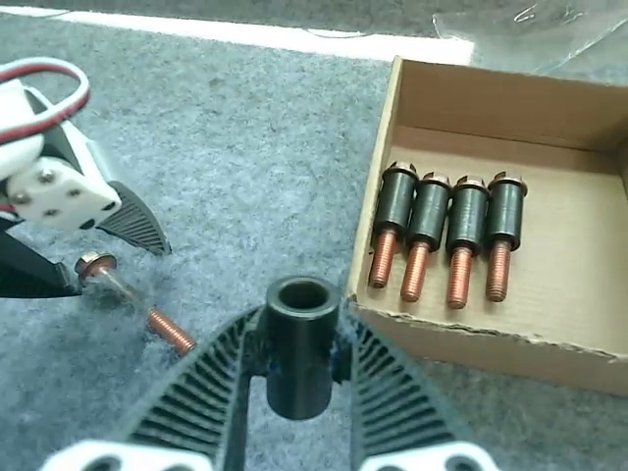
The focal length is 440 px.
viewer distance to the black sleeve (metres) ... 0.110
length (the black sleeve) (metres) ... 0.040
grip width for the black sleeve (metres) ... 0.017
